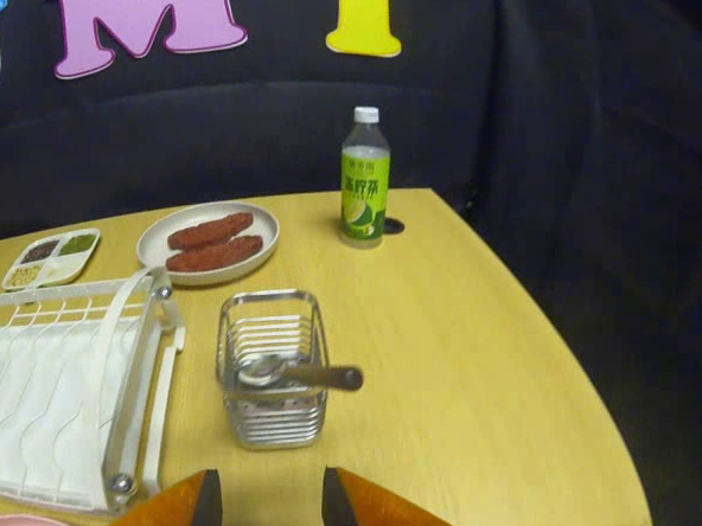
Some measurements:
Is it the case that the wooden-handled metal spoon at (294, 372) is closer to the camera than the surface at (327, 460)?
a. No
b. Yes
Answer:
b.
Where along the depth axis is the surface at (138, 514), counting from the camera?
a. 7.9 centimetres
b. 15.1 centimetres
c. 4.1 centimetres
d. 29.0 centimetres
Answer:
a.
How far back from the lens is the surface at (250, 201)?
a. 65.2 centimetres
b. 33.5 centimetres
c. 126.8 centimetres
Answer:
a.
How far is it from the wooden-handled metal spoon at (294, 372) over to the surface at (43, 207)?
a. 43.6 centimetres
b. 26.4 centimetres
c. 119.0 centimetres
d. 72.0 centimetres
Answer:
d.
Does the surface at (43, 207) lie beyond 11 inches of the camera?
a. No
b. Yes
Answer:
b.
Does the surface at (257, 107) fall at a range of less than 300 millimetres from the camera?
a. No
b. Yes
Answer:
a.
